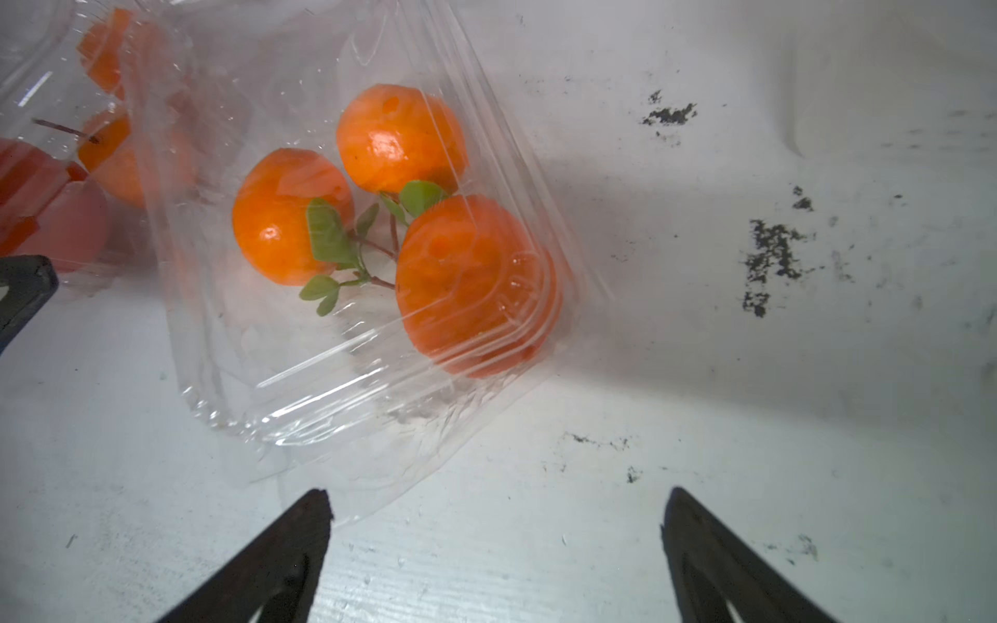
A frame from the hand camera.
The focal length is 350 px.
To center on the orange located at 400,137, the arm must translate left.
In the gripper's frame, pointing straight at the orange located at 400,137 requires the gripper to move up.
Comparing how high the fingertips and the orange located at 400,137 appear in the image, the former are lower.
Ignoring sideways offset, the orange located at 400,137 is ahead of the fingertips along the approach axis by 111 millimetres.
